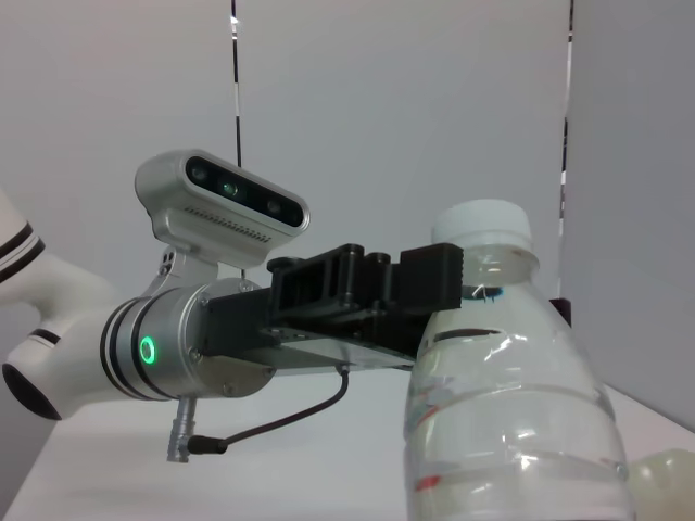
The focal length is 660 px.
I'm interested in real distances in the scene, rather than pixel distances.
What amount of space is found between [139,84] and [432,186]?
0.347 m

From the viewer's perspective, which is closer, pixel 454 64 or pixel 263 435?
pixel 263 435

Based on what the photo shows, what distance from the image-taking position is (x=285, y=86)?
73.2 centimetres

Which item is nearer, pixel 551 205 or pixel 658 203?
pixel 658 203

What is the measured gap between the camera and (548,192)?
2.674 feet

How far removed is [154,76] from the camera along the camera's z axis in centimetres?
70.7

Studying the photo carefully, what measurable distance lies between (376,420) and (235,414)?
0.143m

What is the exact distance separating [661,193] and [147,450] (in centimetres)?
54.0

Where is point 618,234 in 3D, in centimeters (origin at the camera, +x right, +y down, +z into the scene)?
(28.6, -2.9, 72.0)

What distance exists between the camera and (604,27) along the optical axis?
716 mm

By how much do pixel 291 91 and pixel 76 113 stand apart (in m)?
0.228

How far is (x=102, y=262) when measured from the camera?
73.6cm

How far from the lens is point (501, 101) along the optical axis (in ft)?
2.558

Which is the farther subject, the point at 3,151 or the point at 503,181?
the point at 503,181

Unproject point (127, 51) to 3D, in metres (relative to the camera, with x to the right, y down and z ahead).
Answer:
(-0.239, -0.221, 0.698)

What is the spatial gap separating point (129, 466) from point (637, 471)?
395 mm

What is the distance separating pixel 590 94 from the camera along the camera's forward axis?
0.748m

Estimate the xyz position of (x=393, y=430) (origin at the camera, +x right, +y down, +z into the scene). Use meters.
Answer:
(0.037, 0.161, 0.629)

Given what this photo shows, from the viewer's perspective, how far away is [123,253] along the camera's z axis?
739mm

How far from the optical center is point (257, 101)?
0.731 m

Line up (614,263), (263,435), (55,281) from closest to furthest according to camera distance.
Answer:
(55,281) → (263,435) → (614,263)

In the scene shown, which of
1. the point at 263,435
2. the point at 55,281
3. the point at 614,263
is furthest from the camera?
the point at 614,263

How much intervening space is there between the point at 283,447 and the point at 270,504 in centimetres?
9.6
